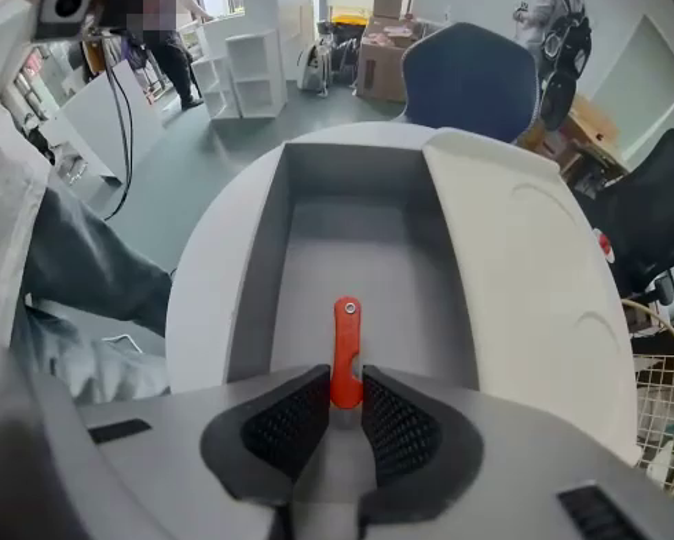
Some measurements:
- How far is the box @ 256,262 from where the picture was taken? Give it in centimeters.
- 10.5 cm
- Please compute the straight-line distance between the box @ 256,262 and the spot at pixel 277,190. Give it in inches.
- 2.1 in
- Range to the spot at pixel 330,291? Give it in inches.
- 5.8 in
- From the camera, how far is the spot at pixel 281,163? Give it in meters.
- 0.132 m
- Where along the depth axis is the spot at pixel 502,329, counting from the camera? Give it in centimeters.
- 7.6 cm
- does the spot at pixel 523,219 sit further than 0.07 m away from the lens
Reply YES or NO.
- YES
